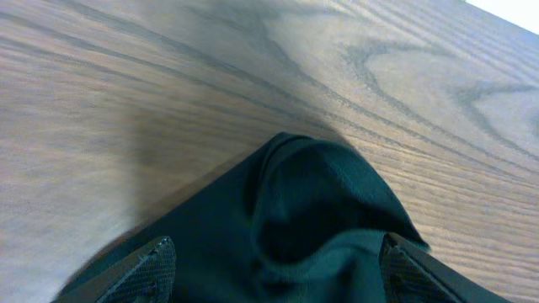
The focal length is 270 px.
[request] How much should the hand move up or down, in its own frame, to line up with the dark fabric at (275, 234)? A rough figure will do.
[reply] The gripper should go 2 in down.
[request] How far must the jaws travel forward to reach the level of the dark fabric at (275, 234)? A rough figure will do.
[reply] The dark fabric at (275, 234): 2 in.
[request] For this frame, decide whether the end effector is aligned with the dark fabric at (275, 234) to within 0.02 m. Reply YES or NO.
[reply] NO
